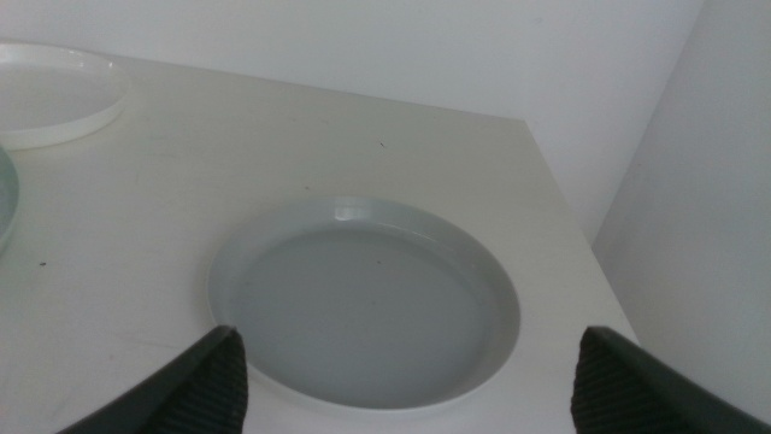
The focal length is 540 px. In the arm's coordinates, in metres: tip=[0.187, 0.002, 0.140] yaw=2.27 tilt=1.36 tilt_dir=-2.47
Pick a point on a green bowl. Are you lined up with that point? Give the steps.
Green bowl: at (5, 192)
Going straight down, the gripper lands: below the image
Offset right in the image ≈ -0.247 m
Offset up in the image ≈ 0.235 m
Image right, in the arm's axes = (cos(yaw), sin(yaw)) = (cos(2.27), sin(2.27)) = (-0.644, 0.765)
Image up, in the arm's axes = (-sin(yaw), cos(yaw)) = (-0.765, -0.644)
Move = offset right × image right + offset up × image up = -0.247 × (-0.644, 0.765) + 0.235 × (-0.765, -0.644) = (-0.021, -0.340) m
Goal = tip + move = (0.187, 0.002) + (-0.021, -0.340) = (0.166, -0.338) m
Distance to move = √((-0.021)² + (-0.340)²) = 0.341 m
Lined up (within 0.02 m)? 0.341 ≥ 0.02, so no
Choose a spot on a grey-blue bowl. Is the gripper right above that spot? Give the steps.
Grey-blue bowl: at (360, 300)
Going straight down, the gripper lands: below the image
Offset right in the image ≈ -0.001 m
Offset up in the image ≈ 0.176 m
Image right, in the arm's axes = (cos(yaw), sin(yaw)) = (cos(2.27), sin(2.27)) = (-0.644, 0.765)
Image up, in the arm's axes = (-sin(yaw), cos(yaw)) = (-0.765, -0.644)
Move = offset right × image right + offset up × image up = -0.001 × (-0.644, 0.765) + 0.176 × (-0.765, -0.644) = (-0.134, -0.114) m
Goal = tip + move = (0.187, 0.002) + (-0.134, -0.114) = (0.053, -0.112) m
Distance to move = √((-0.134)² + (-0.114)²) = 0.176 m
Lined up (within 0.02 m)? 0.176 ≥ 0.02, so no
